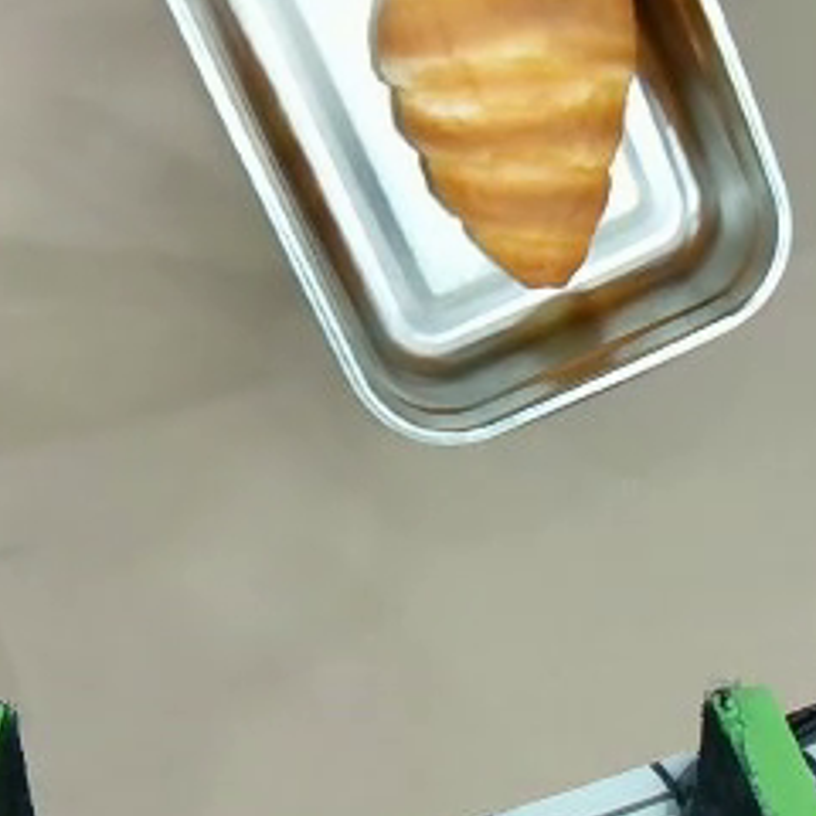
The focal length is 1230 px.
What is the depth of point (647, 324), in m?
0.34
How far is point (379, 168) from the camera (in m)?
0.36
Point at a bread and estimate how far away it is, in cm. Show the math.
Location: (508, 45)
Edge pixels: (382, 0), (633, 47)
Size in pixels = sqrt((633 - 382)^2 + (47 - 0)^2) = 255 px
True size ≈ 6.8 cm
Distance = focal length * true size / size in pixels = 1230 * 6.8 / 255 = 32.8 cm
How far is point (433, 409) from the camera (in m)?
0.35
